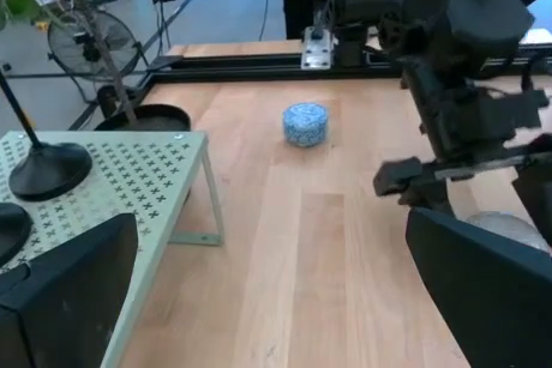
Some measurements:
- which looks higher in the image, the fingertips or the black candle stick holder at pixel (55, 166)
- the black candle stick holder at pixel (55, 166)
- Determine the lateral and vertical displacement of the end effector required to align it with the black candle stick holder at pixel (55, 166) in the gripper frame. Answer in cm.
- left: 15.5 cm and down: 5.9 cm
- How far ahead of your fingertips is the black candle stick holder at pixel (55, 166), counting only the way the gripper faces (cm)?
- 19.5 cm
